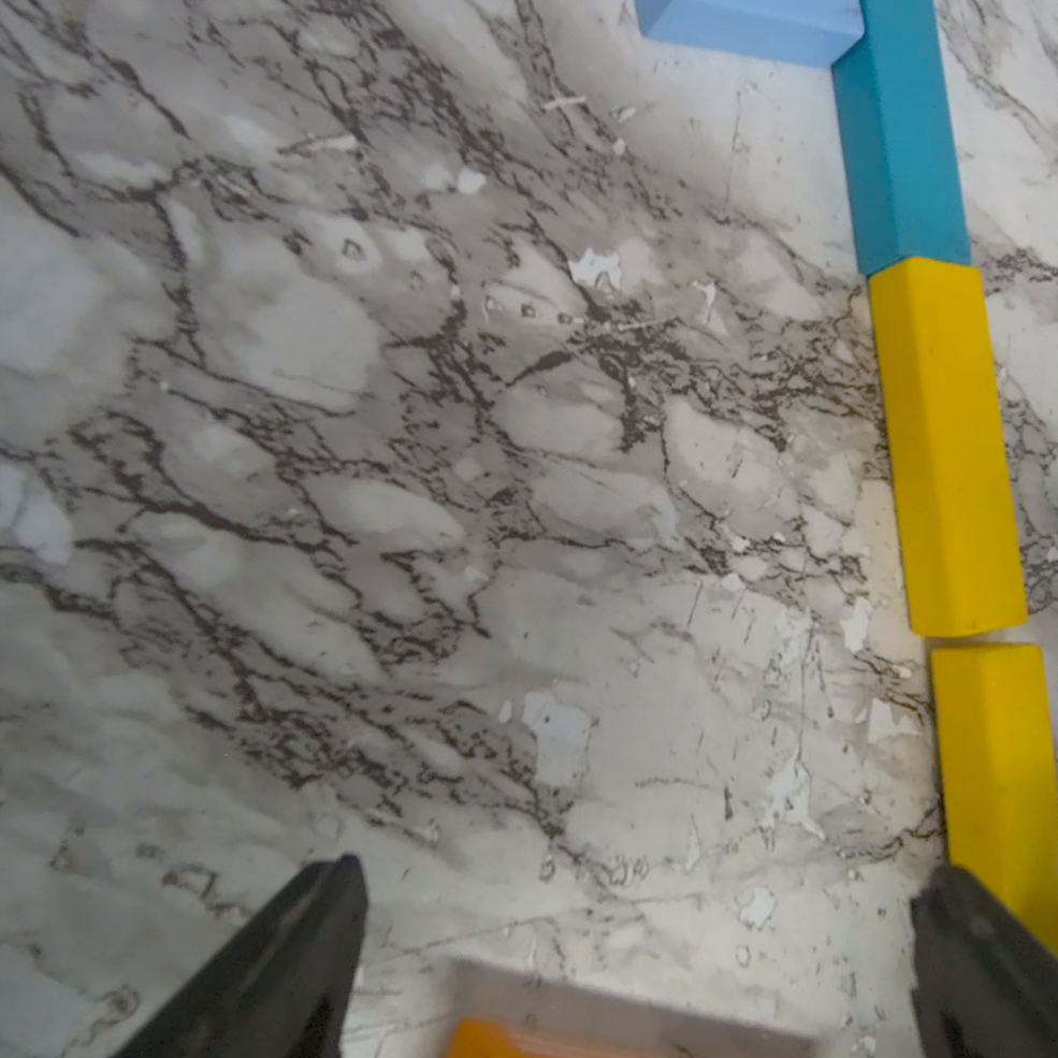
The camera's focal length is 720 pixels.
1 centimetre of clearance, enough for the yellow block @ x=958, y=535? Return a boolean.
False
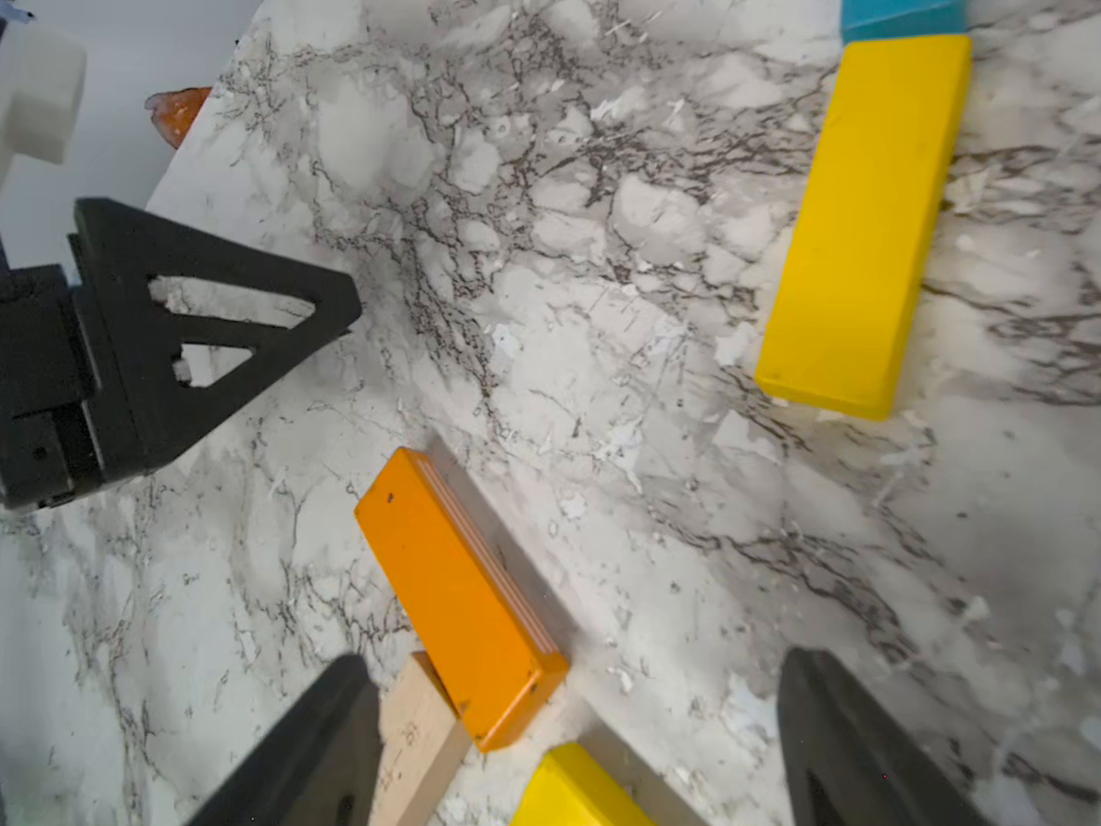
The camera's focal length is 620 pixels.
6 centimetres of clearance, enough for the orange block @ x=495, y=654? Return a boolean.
True
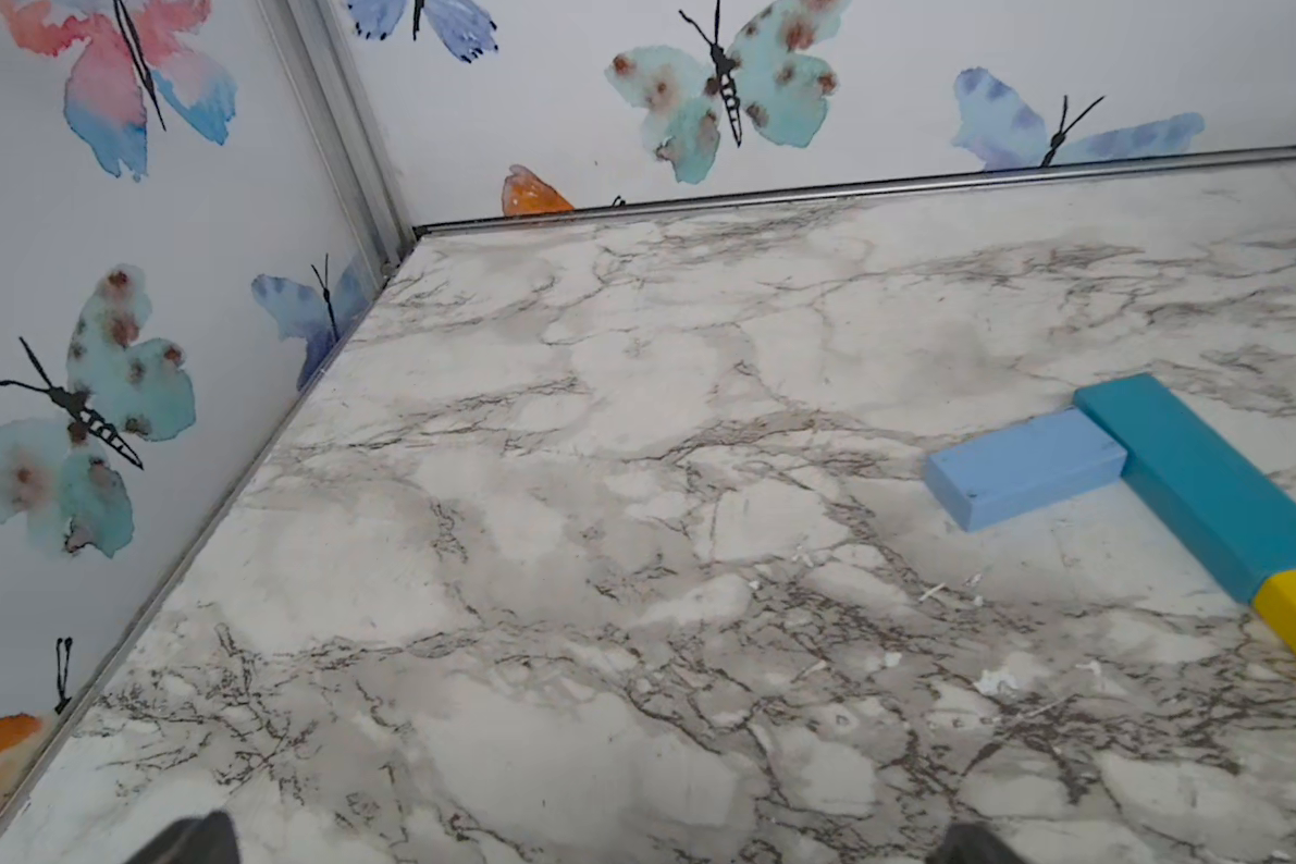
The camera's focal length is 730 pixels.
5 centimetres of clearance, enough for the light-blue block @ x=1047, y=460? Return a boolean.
True
